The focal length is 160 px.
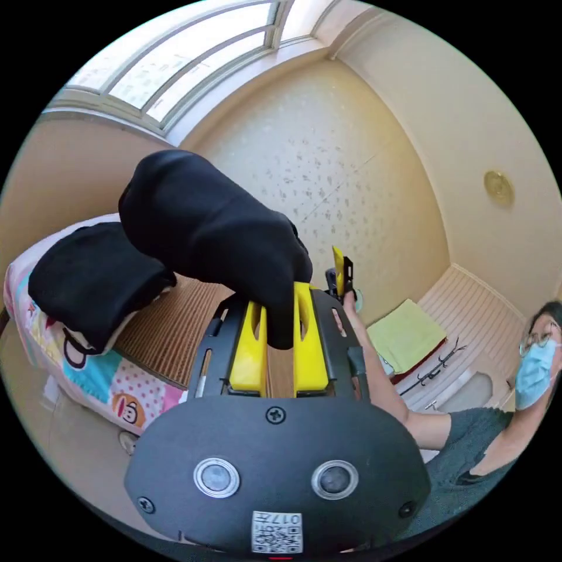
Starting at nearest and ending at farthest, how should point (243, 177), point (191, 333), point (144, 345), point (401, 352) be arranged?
point (144, 345), point (191, 333), point (243, 177), point (401, 352)

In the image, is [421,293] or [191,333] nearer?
[191,333]

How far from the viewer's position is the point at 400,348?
183.5 centimetres

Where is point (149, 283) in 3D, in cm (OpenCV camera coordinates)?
(-29.4, -0.8, 29.0)

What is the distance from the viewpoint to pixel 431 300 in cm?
211.1

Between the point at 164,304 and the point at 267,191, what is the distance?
1366mm

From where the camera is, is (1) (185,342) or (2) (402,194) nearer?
(1) (185,342)

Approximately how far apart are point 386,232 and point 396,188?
1.822 ft

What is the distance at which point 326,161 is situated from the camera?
127.4cm

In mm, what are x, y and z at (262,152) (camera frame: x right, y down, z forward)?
(-196, -1218, 1191)

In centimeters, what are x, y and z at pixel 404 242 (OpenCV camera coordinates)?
(155.1, -58.3, 175.4)

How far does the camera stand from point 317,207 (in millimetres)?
1487

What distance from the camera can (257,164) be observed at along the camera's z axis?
1.24 metres

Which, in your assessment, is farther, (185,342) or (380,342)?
(380,342)

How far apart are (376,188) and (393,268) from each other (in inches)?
41.91

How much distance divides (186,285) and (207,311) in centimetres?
11.8

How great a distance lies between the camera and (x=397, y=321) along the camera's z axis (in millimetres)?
2116

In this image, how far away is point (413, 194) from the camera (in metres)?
1.46

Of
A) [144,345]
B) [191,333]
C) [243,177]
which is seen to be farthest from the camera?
[243,177]

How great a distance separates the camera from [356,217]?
1.56 m

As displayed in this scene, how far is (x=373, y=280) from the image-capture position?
1972 mm

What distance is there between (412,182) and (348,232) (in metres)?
1.14

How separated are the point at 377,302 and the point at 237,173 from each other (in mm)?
2367
